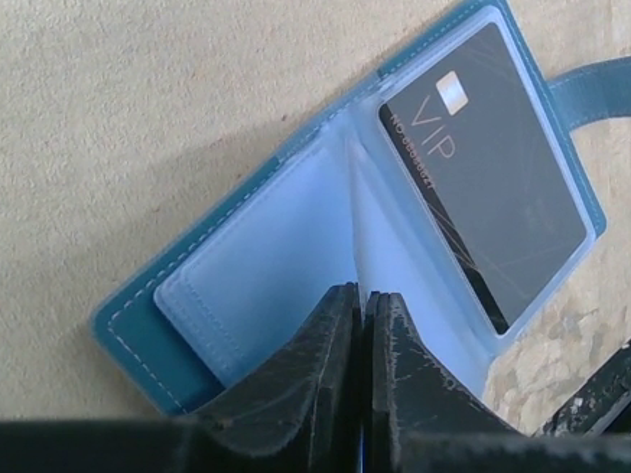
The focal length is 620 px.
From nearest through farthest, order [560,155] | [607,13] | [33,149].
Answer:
[33,149] → [560,155] → [607,13]

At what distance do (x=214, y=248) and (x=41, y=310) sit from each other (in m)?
0.038

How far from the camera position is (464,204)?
0.610ft

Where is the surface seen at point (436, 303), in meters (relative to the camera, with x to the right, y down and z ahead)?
(0.037, 0.020, 0.185)

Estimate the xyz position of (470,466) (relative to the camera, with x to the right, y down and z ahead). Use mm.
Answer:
(8, 12, 31)

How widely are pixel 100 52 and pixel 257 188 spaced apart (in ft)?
0.153

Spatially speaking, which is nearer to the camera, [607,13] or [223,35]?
[223,35]

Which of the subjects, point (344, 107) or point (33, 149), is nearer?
point (33, 149)

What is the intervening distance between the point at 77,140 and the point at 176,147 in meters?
0.022

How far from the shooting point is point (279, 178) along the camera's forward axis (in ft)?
0.515

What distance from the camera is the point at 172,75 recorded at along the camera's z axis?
152 millimetres

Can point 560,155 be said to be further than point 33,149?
Yes

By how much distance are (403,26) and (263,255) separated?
0.271 ft

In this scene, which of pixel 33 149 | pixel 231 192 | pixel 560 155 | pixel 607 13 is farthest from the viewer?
pixel 607 13

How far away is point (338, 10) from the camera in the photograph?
0.171 metres

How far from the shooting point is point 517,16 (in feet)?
0.671

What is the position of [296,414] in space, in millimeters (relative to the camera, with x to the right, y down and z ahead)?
(-2, 21, 78)

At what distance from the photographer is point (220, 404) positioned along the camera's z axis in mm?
83

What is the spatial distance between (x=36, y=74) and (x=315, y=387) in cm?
9.5

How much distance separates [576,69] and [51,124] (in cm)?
17.0

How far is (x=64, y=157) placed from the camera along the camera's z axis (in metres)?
0.142

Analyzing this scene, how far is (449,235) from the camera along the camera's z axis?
0.185 m

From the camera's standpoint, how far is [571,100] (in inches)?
8.33
